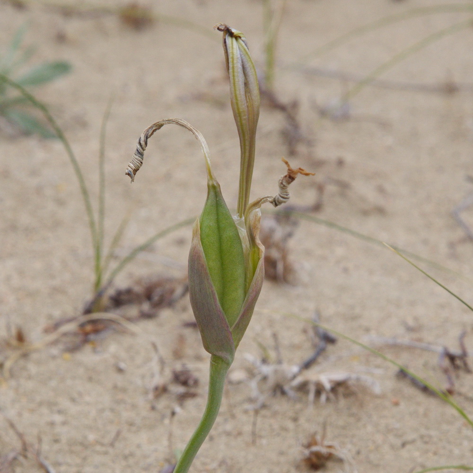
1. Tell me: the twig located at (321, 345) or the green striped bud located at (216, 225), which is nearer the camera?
The green striped bud.
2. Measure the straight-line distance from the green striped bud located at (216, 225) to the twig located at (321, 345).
135 millimeters.
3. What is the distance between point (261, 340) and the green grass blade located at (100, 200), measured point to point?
85 millimeters.
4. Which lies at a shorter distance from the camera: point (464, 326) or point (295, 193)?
Point (464, 326).
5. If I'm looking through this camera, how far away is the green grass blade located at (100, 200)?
349 millimeters.
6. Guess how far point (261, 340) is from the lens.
357 millimeters.
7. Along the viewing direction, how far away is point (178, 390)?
331 millimeters.
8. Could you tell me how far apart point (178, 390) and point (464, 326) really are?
120 millimeters.
